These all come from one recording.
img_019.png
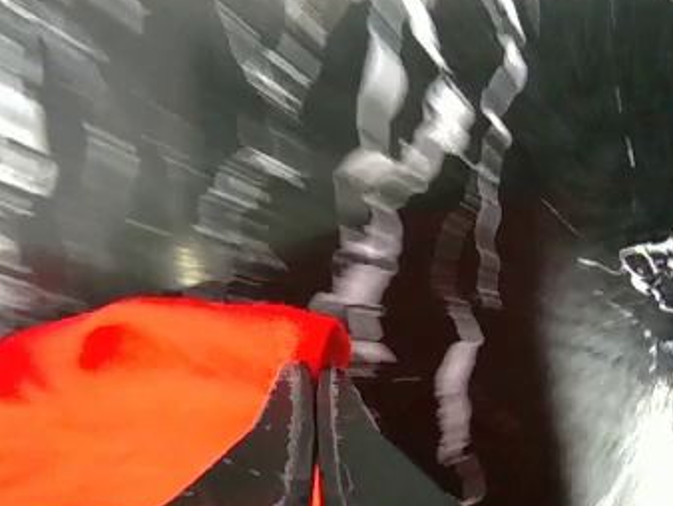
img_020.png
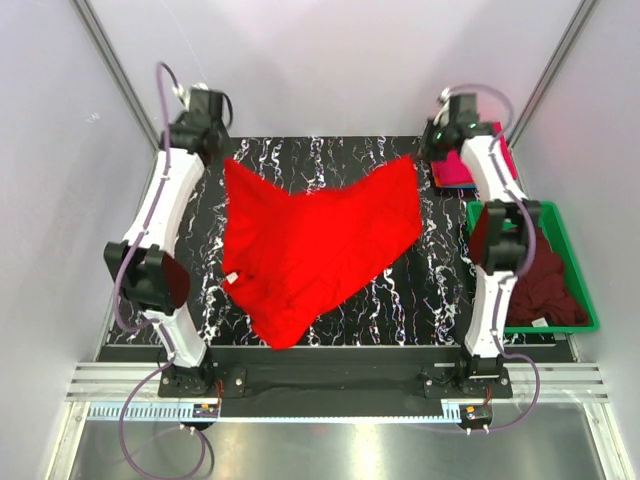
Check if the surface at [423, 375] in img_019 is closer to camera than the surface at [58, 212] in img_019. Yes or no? yes
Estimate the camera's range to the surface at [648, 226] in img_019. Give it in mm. 261 millimeters
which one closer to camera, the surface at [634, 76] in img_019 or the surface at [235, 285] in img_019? the surface at [634, 76] in img_019
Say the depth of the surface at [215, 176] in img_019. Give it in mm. 334 millimeters
